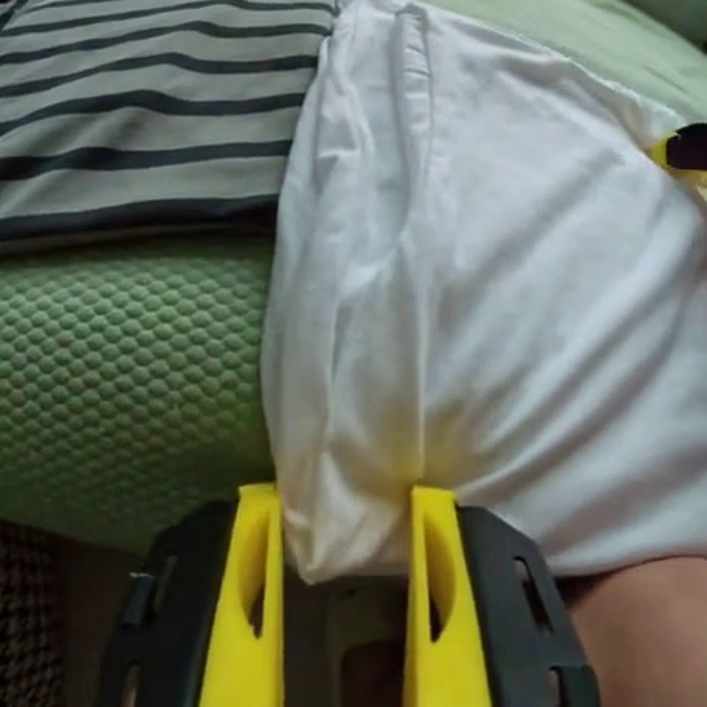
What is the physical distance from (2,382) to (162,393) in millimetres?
78

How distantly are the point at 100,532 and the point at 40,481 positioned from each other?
4.0 centimetres

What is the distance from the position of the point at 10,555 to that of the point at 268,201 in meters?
0.454

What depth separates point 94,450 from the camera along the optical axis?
16.7 cm

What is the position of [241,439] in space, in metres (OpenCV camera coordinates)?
(-0.046, 0.034, 0.174)

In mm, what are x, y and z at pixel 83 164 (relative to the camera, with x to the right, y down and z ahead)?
(-127, -104, 189)

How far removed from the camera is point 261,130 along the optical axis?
0.699ft

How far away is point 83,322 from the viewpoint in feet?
0.562

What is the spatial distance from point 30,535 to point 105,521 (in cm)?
37.5

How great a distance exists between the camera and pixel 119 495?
0.173m

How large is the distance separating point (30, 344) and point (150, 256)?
0.212 feet

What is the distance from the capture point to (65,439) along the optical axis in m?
0.165

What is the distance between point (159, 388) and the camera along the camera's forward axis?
17.1cm

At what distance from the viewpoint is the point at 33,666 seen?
34.9 centimetres

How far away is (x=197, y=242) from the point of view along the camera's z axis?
7.56 inches

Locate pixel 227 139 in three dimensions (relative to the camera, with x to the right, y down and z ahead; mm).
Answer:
(-60, -110, 208)

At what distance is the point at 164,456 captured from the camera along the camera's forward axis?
0.171 metres
